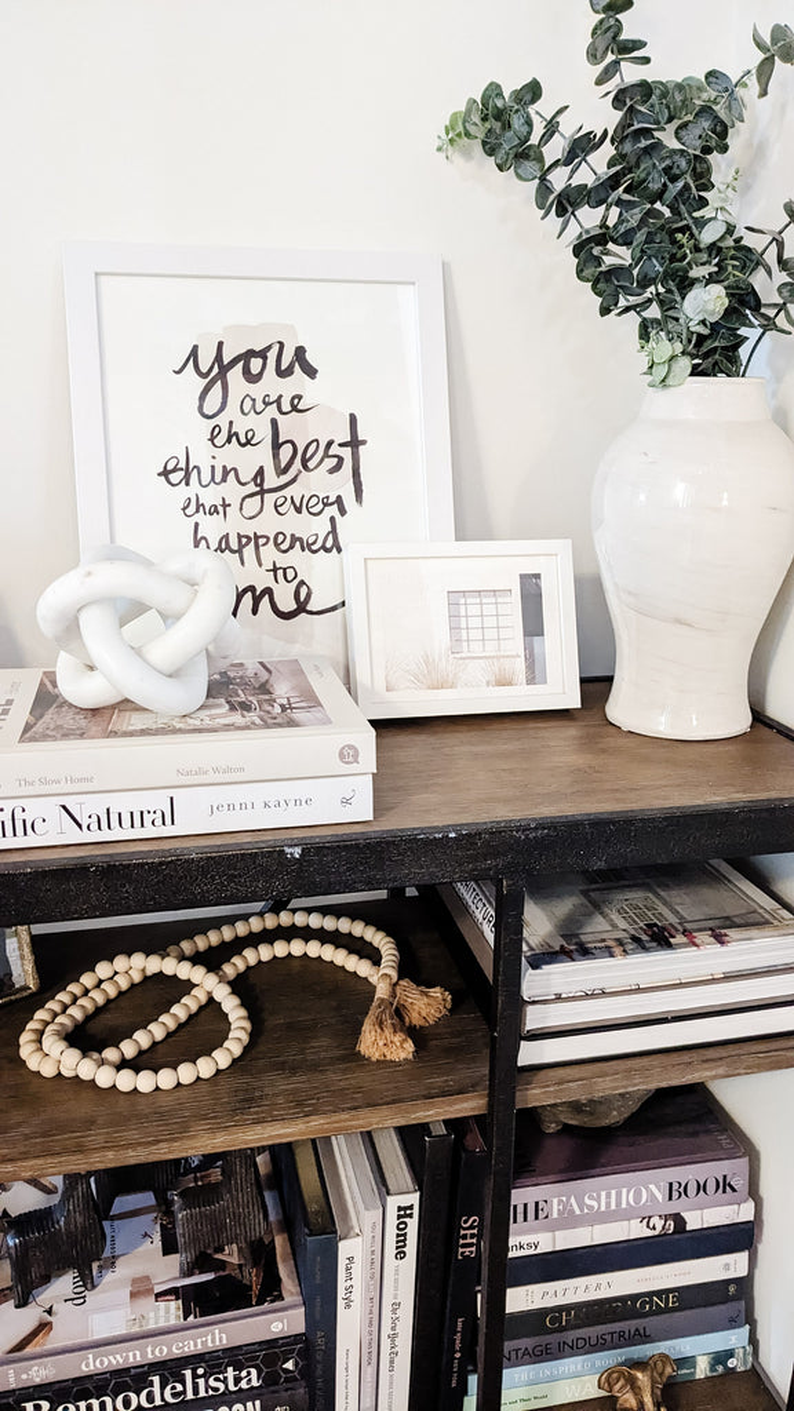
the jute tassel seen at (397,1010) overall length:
94 mm.
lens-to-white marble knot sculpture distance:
1049 mm.
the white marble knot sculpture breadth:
140 mm.
